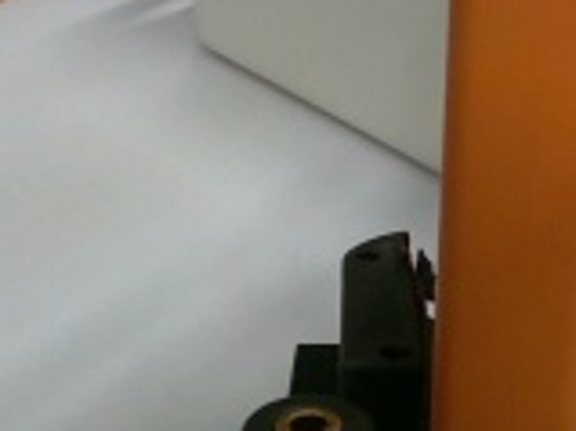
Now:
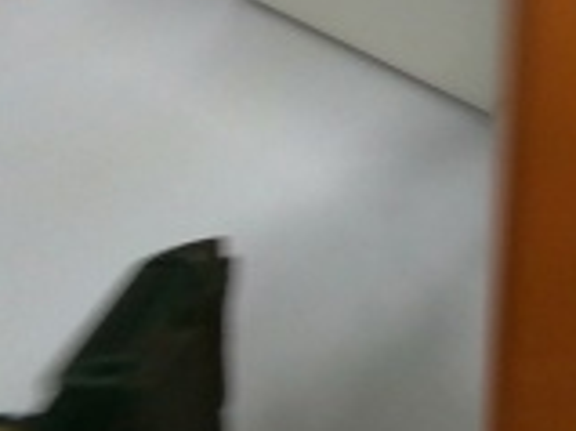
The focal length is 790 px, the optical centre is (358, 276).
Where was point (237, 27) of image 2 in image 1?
[200, 78]
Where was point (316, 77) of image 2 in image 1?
[278, 131]
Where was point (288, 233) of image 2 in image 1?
[257, 276]
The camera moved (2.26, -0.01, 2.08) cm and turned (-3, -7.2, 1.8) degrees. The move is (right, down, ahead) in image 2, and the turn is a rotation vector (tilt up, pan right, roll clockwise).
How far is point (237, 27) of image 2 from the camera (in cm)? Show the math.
Match in image 1: (200, 78)
Lens distortion: small
Without the rotation = (200, 78) rotated by (3, 7.2, -1.8) degrees = (293, 41)
Disparity in x = 293 - 237 = 56 px
Pixels from centre = 293 - 358 = -65 px
Depth = (focal length * move right - pixels from centre * move ahead) / disparity = (790 * 2.26 - (-65) * 2.08) / 56 = (1785.4 - (-135.2)) / 56 = 1920.6 / 56 = 34.3 cm
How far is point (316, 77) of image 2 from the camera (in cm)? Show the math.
Match in image 1: (278, 131)
Lens distortion: small
Without the rotation = (278, 131) rotated by (3, 7.2, -1.8) degrees = (372, 90)
Disparity in x = 372 - 316 = 56 px
Pixels from centre = 372 - 358 = 14 px
Depth = (focal length * move right - pixels from centre * move ahead) / disparity = (790 * 2.26 - 14 * 2.08) / 56 = (1785.4 - 29.12) / 56 = 1756.28 / 56 = 31.4 cm
